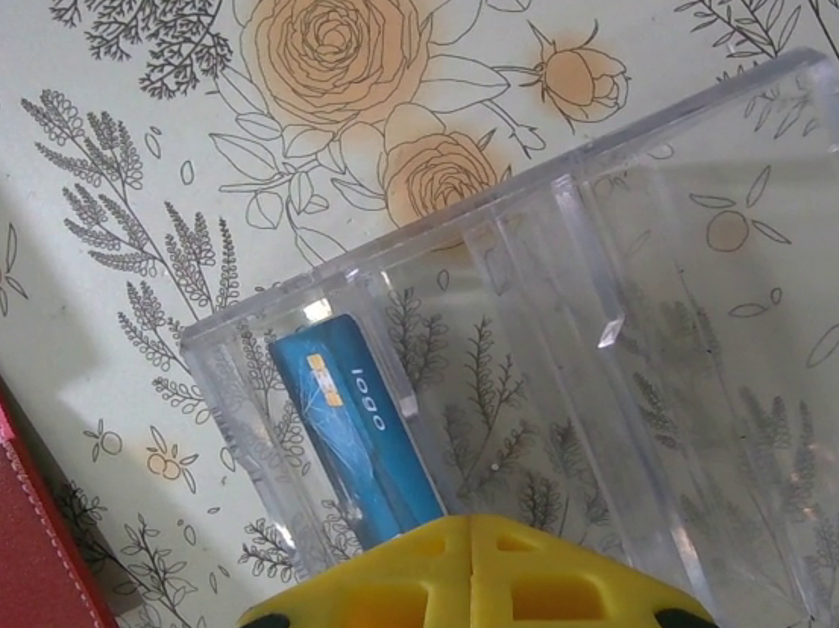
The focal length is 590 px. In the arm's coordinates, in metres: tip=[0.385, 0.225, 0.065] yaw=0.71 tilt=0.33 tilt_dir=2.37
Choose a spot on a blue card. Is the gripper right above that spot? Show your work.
Blue card: at (360, 442)
Going straight down, the gripper lands at: (473, 443)
Offset right in the image ≈ -0.019 m
Offset up in the image ≈ 0.015 m
Image right, in the arm's axes = (cos(yaw), sin(yaw)) = (cos(0.71), sin(0.71)) = (0.758, 0.652)
Image up, in the arm's axes = (-sin(yaw), cos(yaw)) = (-0.652, 0.758)
Move = offset right · image right + offset up · image up = -0.019 · (0.758, 0.652) + 0.015 · (-0.652, 0.758) = (-0.024, -0.001) m
Goal = tip + move = (0.385, 0.225) + (-0.024, -0.001) = (0.361, 0.224) m
Length of the move = √((-0.024)² + (-0.001)²) = 0.024 m
Lined up (within 0.02 m)? 0.024 ≥ 0.02, so no
